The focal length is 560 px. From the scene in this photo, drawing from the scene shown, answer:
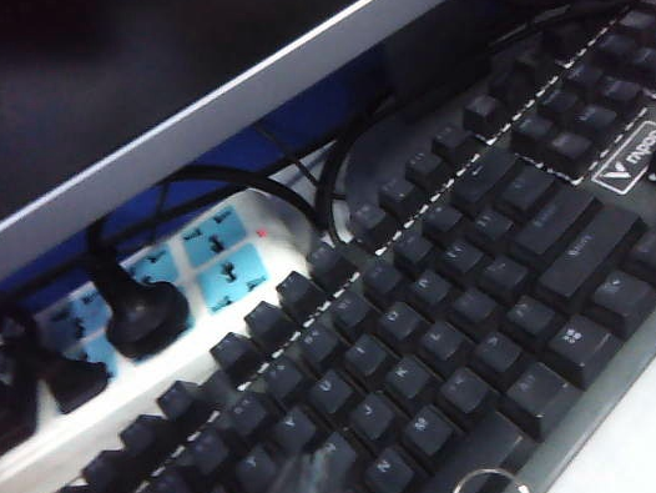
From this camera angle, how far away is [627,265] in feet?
0.677

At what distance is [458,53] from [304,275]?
16.0 cm

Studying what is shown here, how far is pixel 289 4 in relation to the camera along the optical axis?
17.6 cm

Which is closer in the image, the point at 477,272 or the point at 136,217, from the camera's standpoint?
the point at 477,272

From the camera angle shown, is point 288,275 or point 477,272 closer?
point 477,272

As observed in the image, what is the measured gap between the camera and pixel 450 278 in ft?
0.754

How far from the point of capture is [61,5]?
0.498ft

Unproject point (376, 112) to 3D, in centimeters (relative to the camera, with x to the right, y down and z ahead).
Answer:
(3.0, -8.5, 35.5)

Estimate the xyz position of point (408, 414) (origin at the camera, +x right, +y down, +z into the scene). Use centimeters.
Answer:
(2.9, 6.2, 20.7)

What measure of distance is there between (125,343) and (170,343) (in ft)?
0.065

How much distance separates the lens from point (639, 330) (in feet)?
0.663

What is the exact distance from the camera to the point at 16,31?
0.151 meters

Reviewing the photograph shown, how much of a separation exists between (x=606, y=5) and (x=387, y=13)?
161 millimetres

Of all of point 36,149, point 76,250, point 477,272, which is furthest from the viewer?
point 76,250

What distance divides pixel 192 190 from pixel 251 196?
1.43 inches

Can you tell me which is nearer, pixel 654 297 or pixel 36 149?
pixel 36 149

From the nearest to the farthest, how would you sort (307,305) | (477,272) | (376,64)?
(477,272) < (307,305) < (376,64)

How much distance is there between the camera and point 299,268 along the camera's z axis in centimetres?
28.1

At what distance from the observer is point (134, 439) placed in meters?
0.237

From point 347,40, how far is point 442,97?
0.157 m

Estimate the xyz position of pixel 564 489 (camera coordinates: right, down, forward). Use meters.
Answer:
(0.086, 0.088, 0.204)

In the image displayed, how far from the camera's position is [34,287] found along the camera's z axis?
299 mm

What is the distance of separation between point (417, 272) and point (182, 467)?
0.523 feet
